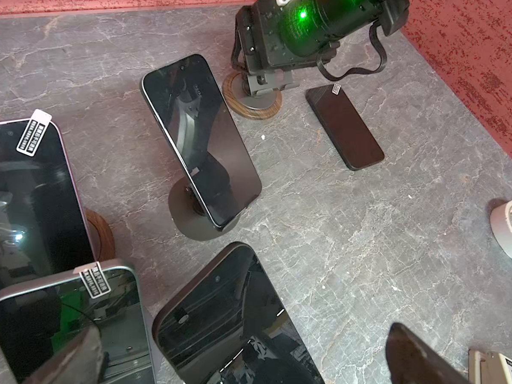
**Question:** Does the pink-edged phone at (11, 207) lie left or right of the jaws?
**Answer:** Left.

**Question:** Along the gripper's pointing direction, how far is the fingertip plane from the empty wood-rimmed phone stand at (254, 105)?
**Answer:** ~0.364 metres.

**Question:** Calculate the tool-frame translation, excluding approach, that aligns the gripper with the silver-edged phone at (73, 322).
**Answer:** 0.094 metres to the left, 0.053 metres down.

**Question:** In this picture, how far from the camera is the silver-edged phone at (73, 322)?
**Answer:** ~0.161 metres.

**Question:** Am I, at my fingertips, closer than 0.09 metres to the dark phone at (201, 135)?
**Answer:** Nope.

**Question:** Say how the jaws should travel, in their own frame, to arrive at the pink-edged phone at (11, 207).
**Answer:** 0.162 metres to the left, 0.021 metres down, 0.113 metres forward.

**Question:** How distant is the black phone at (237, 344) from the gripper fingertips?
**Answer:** ~0.090 metres.

